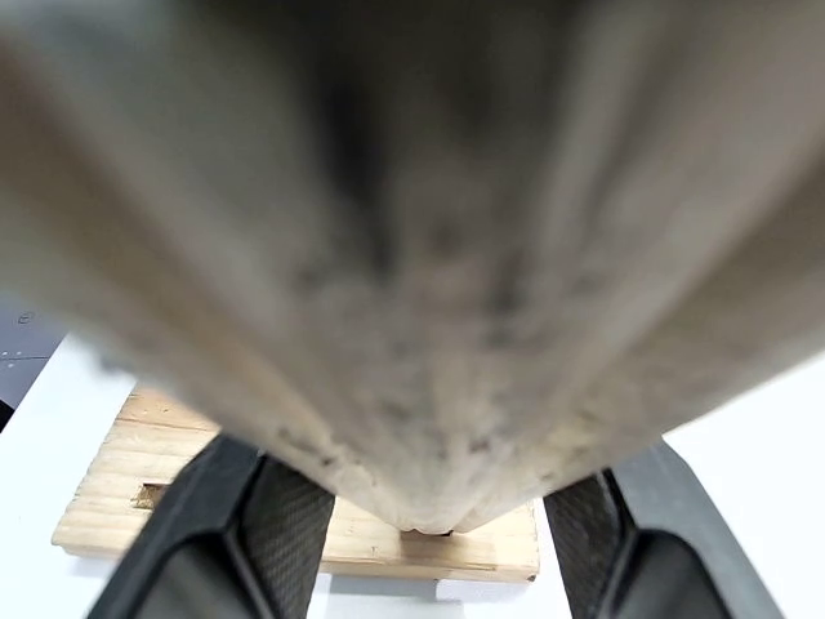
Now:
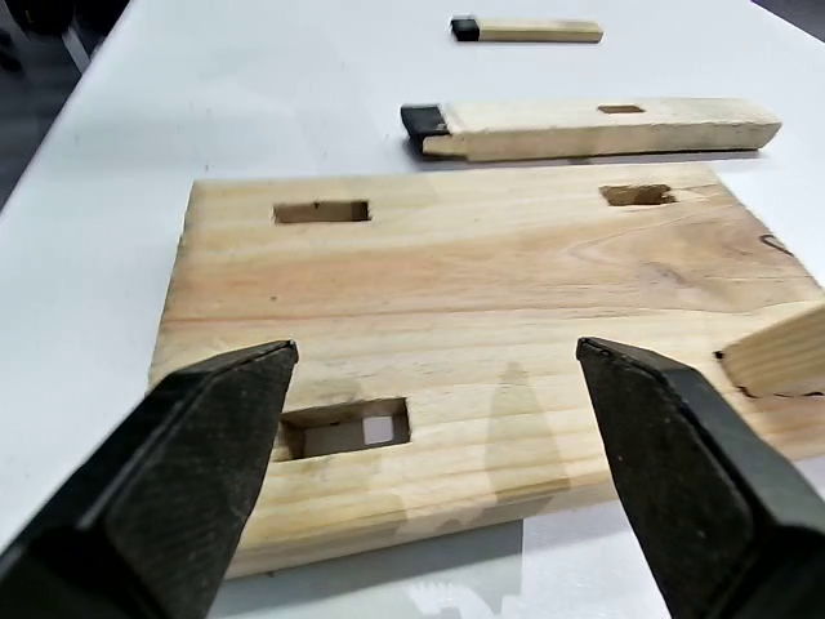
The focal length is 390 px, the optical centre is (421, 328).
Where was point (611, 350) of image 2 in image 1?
on the gripper
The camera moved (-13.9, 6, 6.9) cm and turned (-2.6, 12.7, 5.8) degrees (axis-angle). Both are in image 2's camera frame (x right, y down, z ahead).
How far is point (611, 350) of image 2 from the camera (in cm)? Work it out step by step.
In image 1: it moves with the camera, so can't triangulate
Depth by eye ≈ 8.6 cm
